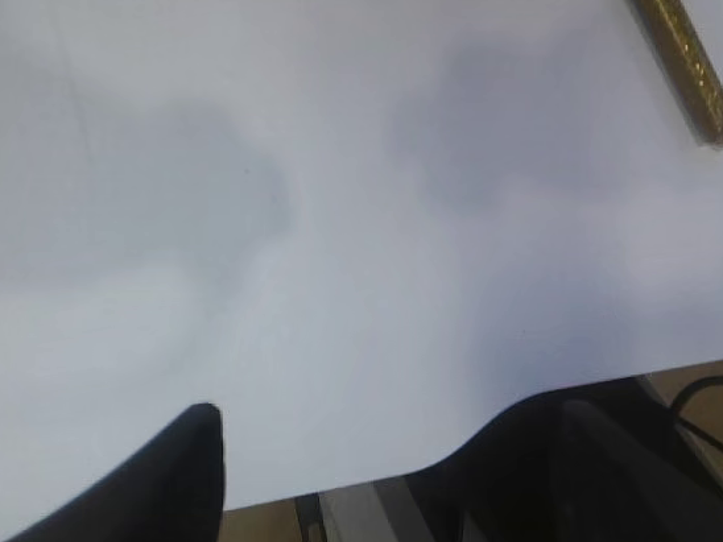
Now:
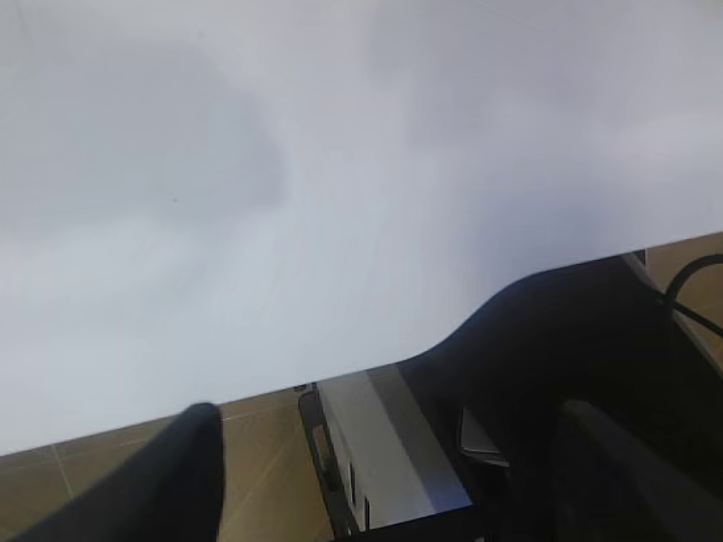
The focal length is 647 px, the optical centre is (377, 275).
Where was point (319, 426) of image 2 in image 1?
[315, 524]
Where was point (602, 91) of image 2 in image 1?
[607, 228]
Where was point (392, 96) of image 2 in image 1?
[417, 225]
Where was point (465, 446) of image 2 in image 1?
out of view
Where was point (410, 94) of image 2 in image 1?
[433, 223]
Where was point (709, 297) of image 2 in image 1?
[713, 408]
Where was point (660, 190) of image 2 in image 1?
[661, 318]
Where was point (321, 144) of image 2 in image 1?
[350, 264]
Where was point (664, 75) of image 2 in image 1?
[663, 216]
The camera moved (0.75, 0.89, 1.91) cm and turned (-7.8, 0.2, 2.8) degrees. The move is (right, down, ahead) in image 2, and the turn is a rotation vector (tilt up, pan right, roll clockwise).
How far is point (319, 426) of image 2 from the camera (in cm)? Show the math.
In image 1: (315, 524)
Lens distortion: small
Corrected for the turn = (315, 524) rotated by (7.8, -0.2, -2.8) degrees = (325, 430)
Disparity in x = 325 - 319 = 6 px, too small to triangulate
Depth by eye ≈ 107.1 cm
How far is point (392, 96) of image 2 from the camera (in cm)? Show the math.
In image 1: (417, 225)
Lens distortion: small
Corrected for the turn = (417, 225) rotated by (7.8, -0.2, -2.8) degrees = (411, 133)
Disparity in y = 133 - 96 = 37 px
Pixels from centre = 133 - 275 = -142 px
Depth = (focal length · move down - pixels from centre · move ahead) / disparity = (647 · 0.89 - (-142) · 1.91) / 37 = (575.83 - (-271.22)) / 37 = 847.05 / 37 = 22.9 cm
